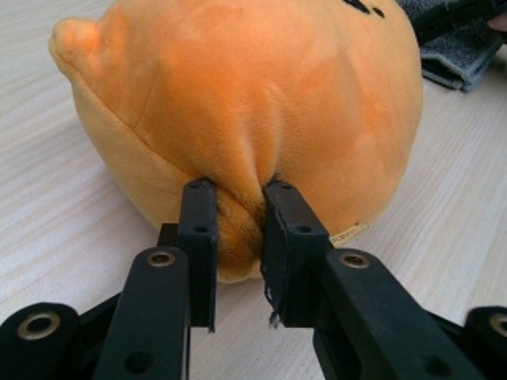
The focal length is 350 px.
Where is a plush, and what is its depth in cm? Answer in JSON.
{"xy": [241, 92], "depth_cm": 9.0}
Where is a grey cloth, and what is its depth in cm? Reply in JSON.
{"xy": [458, 54], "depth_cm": 28.3}
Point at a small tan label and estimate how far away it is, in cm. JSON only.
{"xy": [341, 238], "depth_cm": 12.7}
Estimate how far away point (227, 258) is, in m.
0.094
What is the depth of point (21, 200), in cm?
16.5
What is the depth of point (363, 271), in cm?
6.7
